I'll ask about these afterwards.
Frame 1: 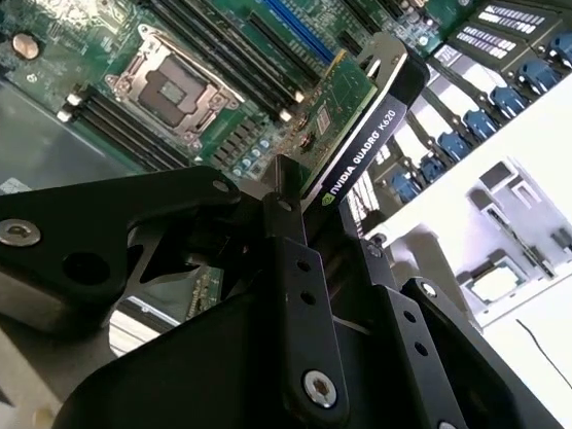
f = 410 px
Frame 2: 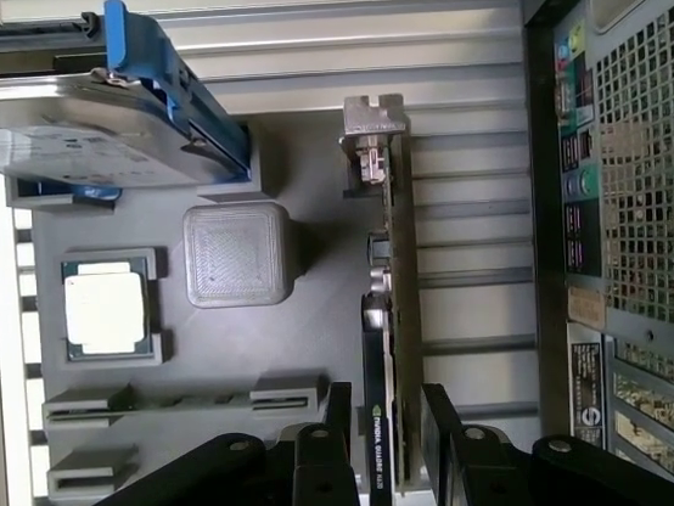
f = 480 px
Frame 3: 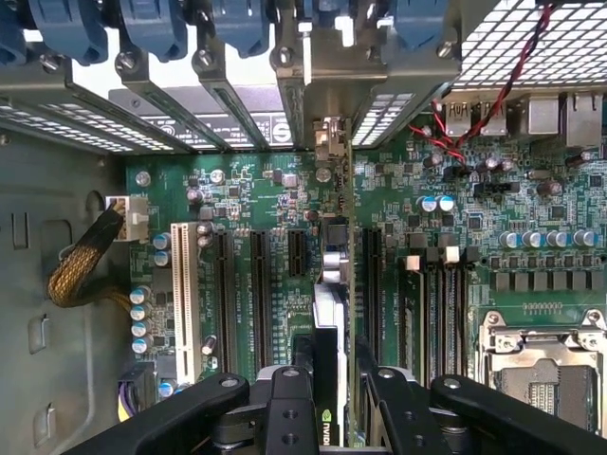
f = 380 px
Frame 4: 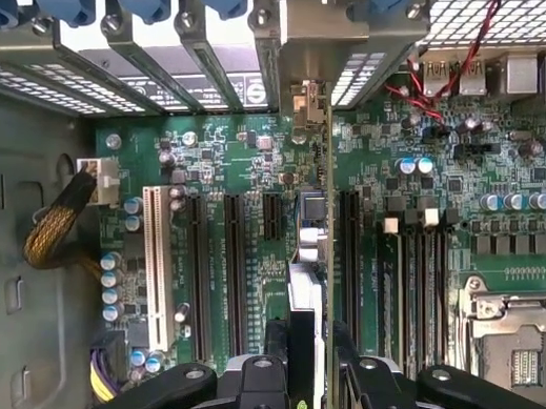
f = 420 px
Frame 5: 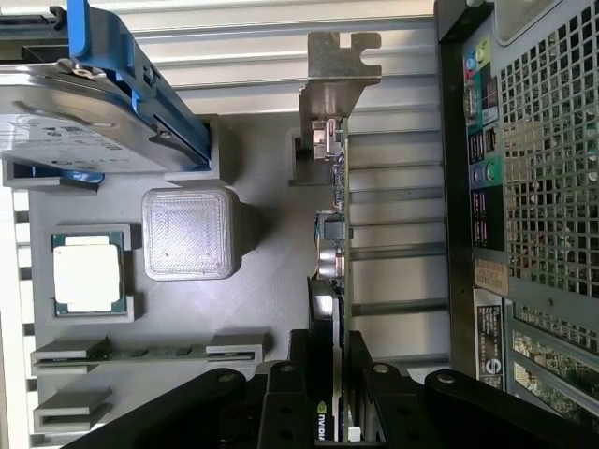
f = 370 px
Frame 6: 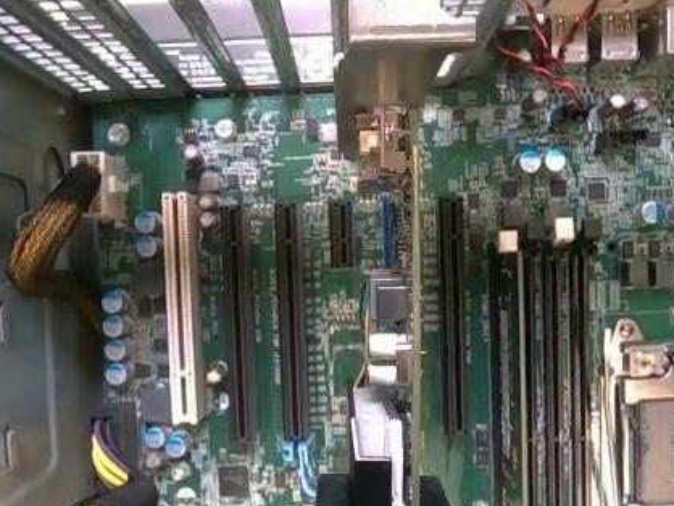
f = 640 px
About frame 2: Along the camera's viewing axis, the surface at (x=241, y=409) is 10 inches out.
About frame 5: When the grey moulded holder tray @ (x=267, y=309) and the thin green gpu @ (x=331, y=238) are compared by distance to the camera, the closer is the thin green gpu.
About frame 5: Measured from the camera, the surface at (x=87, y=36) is 4 inches away.
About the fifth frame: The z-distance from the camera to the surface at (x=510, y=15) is 7 inches.
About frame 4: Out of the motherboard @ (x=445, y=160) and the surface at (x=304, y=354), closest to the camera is the surface at (x=304, y=354).
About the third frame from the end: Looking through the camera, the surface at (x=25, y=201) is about 7 inches away.
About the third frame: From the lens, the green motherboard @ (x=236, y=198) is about 8 inches away.
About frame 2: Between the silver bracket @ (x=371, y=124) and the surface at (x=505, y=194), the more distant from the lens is the surface at (x=505, y=194).
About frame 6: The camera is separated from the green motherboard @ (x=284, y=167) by 10 inches.
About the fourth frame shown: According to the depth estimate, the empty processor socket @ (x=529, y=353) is 9 inches from the camera.
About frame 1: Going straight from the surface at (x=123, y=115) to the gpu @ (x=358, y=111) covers 12 inches.
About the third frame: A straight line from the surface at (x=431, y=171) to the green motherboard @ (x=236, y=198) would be 4 inches long.
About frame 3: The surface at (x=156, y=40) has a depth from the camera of 3 inches.
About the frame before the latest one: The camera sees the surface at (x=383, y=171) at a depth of 10 inches.
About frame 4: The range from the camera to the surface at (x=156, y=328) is 8 inches.
